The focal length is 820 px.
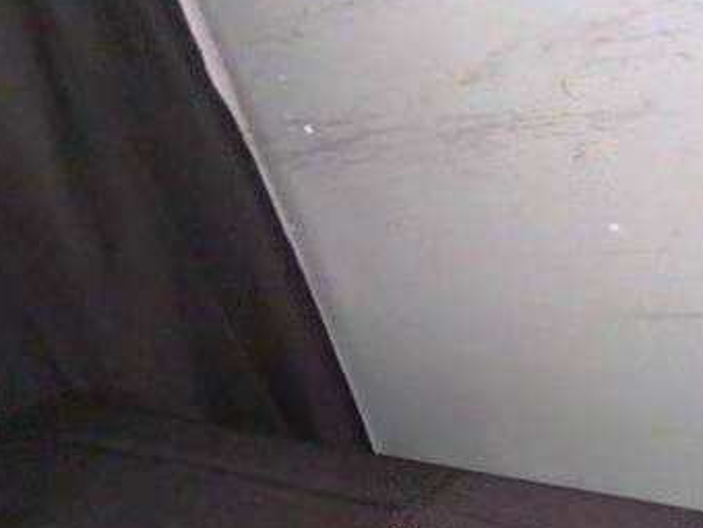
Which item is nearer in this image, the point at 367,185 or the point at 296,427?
the point at 367,185

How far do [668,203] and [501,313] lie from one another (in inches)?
8.77

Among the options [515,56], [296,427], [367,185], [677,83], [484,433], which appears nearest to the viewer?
[677,83]

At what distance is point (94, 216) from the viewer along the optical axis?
0.91 meters

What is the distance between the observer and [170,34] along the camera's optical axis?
35.36 inches

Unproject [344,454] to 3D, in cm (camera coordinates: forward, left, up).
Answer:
(58.6, 0.5, -13.9)

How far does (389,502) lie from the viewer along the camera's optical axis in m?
0.51

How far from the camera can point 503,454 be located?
3.086ft

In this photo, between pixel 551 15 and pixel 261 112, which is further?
pixel 261 112

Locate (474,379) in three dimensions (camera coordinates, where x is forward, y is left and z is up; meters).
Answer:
(0.914, -0.138, -0.131)

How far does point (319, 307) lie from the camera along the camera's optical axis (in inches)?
40.29

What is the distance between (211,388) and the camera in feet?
3.29

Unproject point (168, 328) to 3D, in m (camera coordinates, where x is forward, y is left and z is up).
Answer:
(0.968, 0.218, -0.077)

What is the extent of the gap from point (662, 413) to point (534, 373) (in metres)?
0.14

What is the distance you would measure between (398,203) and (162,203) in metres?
0.27

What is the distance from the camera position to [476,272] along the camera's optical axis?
0.84 metres

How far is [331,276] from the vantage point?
984 mm

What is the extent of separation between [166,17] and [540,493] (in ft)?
2.18

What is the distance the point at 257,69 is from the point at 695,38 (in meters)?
0.47

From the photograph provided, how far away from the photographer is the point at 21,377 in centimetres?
91.3

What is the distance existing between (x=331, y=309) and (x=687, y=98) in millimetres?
509

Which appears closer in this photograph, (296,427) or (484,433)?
(484,433)

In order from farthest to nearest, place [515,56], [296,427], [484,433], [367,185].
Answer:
1. [296,427]
2. [484,433]
3. [367,185]
4. [515,56]
